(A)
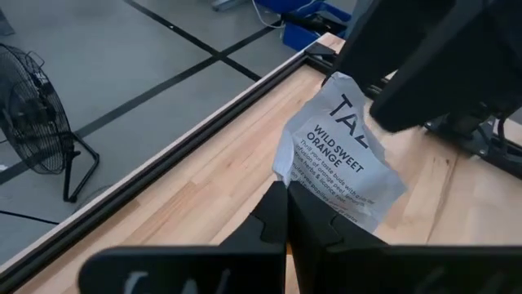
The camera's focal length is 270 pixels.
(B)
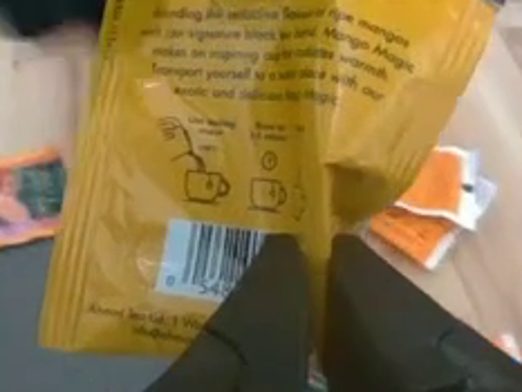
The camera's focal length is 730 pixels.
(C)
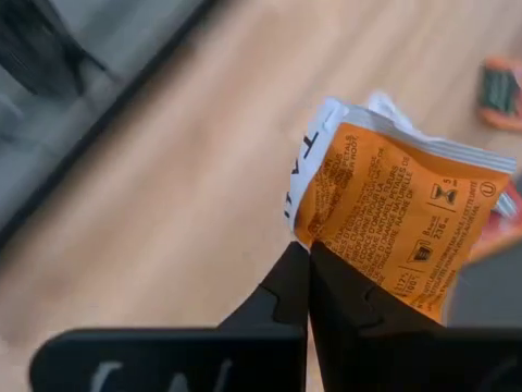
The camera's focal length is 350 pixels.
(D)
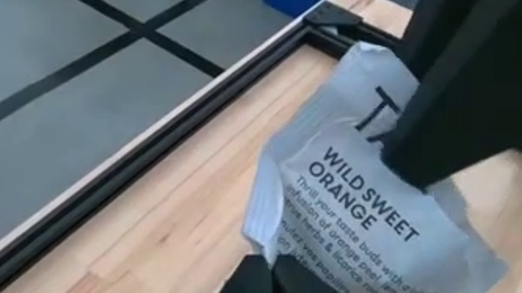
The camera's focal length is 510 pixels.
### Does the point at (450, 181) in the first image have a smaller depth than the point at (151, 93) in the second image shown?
No

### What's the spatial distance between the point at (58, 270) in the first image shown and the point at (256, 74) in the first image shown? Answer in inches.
71.6 inches

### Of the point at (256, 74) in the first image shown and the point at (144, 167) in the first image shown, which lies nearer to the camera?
The point at (144, 167) in the first image shown

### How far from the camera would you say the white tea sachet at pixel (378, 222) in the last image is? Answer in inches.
4.2 inches

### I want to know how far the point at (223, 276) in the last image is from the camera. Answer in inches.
16.8 inches

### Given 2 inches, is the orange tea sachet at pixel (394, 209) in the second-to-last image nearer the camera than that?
No

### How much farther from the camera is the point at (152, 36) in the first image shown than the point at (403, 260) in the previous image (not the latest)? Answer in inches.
79.2 inches

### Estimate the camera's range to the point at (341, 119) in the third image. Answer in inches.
4.0 inches

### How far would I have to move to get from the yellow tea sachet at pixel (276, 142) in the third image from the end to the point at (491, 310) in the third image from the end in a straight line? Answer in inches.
12.6 inches

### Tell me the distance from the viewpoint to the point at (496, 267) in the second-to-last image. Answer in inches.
9.8 inches

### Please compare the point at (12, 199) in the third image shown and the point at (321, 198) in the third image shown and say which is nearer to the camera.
The point at (321, 198) in the third image shown

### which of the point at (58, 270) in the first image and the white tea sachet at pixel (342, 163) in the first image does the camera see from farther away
The point at (58, 270) in the first image

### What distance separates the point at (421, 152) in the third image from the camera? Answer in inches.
4.0 inches

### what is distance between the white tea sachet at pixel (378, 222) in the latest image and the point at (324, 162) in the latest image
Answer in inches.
0.7 inches

